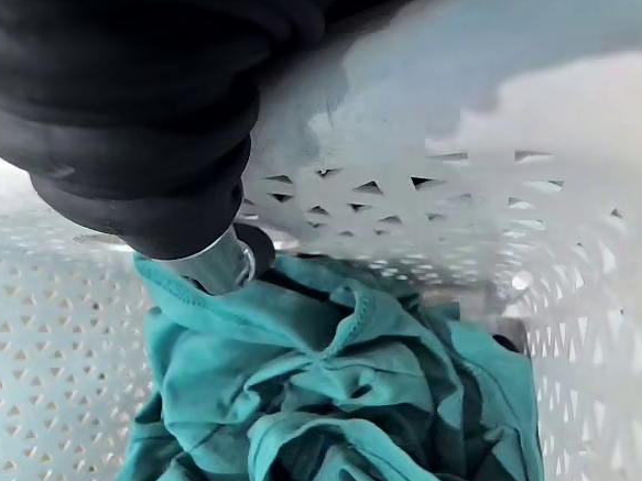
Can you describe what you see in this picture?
A dark gripper with a metallic tip reaches into a pale perforated basket holding crumpled teal fabric.
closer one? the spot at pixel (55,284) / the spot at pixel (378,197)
The spot at pixel (378,197) is nearer the lens.
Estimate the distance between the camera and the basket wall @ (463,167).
I'd estimate 7.2 cm.
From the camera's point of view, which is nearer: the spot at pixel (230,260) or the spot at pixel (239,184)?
Pretty sure it's the spot at pixel (239,184).
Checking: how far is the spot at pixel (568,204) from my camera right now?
That's 8.2 cm.
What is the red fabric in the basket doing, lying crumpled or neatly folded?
Crumpled, but it's teal, not red.
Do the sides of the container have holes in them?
Yes, its sides are covered in small holes.
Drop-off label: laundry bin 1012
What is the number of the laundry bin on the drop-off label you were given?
The laundry bin number is 1012.
